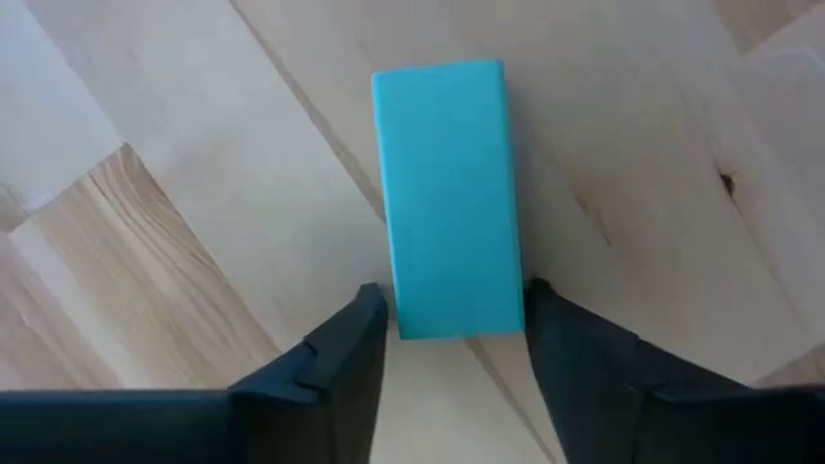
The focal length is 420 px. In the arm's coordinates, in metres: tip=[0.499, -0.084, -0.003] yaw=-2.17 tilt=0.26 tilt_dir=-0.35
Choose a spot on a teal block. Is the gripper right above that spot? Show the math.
Teal block: pixel (440, 102)
Going straight down, the gripper lands at: (454, 308)
Error right in the picture ≈ -0.004 m
Error up in the picture ≈ 0.047 m
Picture right, in the arm's axes = (cos(yaw), sin(yaw)) = (cos(-2.17), sin(-2.17)) = (-0.564, -0.826)
Picture up, in the arm's axes = (-sin(yaw), cos(yaw)) = (0.826, -0.564)
Move = error right · picture right + error up · picture up = -0.004 · (-0.564, -0.826) + 0.047 · (0.826, -0.564) = (0.041, -0.023) m
New position = tip + move = (0.499, -0.084) + (0.041, -0.023) = (0.540, -0.107) m
Distance to move = √(0.041² + (-0.023)²) = 0.047 m
Lined up (within 0.02 m)? 0.047 ≥ 0.02, so no
